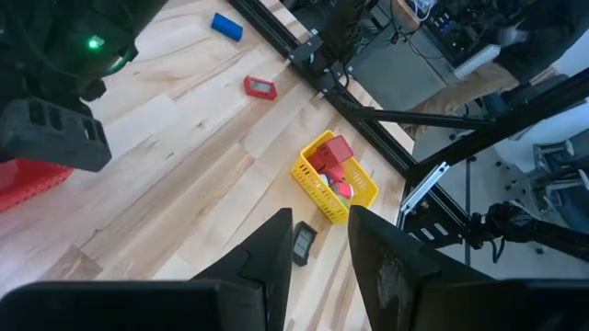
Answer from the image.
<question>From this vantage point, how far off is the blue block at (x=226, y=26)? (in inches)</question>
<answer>24.0 inches.</answer>
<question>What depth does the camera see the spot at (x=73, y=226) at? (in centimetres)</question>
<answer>31.4 centimetres.</answer>
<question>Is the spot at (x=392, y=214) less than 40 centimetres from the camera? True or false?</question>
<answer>False.</answer>
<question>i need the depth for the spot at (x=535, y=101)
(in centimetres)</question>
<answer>55.4 centimetres.</answer>
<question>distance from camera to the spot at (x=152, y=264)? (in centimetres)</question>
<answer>34.1 centimetres.</answer>
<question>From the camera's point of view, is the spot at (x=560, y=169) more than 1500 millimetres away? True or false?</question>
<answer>True.</answer>
